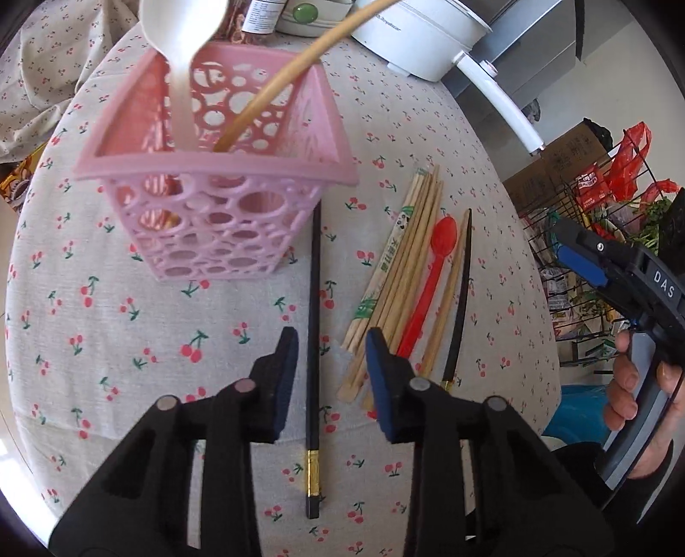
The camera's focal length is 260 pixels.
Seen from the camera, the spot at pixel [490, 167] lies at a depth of 35.9 centimeters.
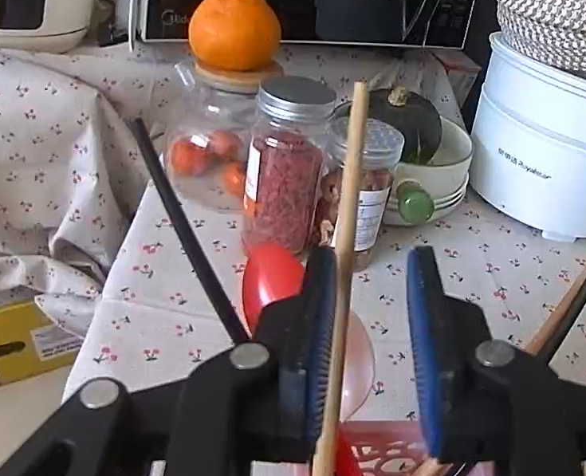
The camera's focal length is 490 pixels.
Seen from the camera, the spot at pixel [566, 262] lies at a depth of 45.1 centimeters.
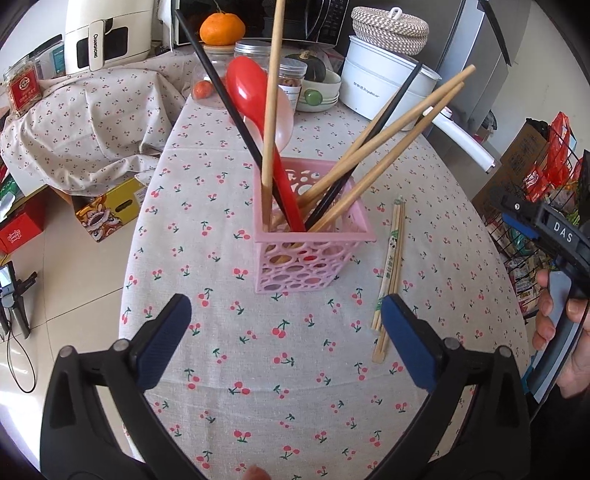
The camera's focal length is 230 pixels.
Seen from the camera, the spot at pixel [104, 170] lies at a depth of 41.0 centimeters.
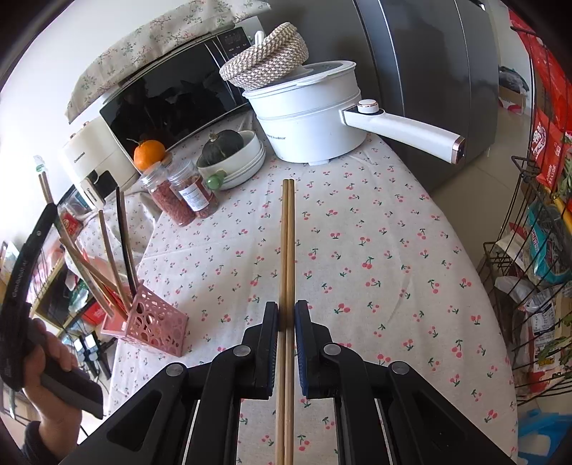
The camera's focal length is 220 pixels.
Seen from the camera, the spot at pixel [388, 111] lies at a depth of 40.9 centimeters.
